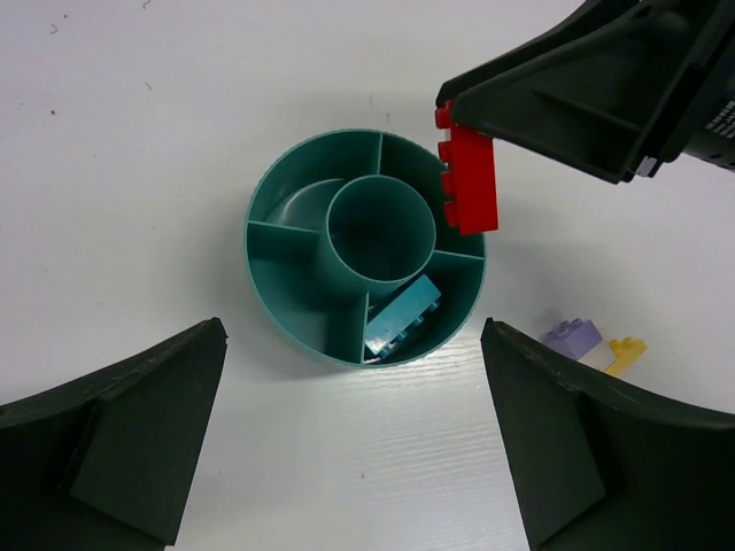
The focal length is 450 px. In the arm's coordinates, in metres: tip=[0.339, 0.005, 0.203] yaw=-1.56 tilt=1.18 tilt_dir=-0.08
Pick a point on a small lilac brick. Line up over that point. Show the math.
Small lilac brick: at (572, 339)
Where the gripper would land: (306, 377)
Offset right in the image ≈ 0.208 m
Offset up in the image ≈ 0.029 m
Image right, in the arm's axes = (cos(yaw), sin(yaw)) = (cos(-1.56), sin(-1.56)) = (0.011, -1.000)
Image up, in the arm's axes = (-sin(yaw), cos(yaw)) = (1.000, 0.011)
Move = offset right × image right + offset up × image up = 0.208 × (0.011, -1.000) + 0.029 × (1.000, 0.011) = (0.031, -0.208) m
Goal = tip + move = (0.339, 0.005) + (0.031, -0.208) = (0.370, -0.203) m
Length of the move = √(0.031² + (-0.208)²) = 0.210 m
Already lined up (within 0.02 m)? 0.210 ≥ 0.02, so no
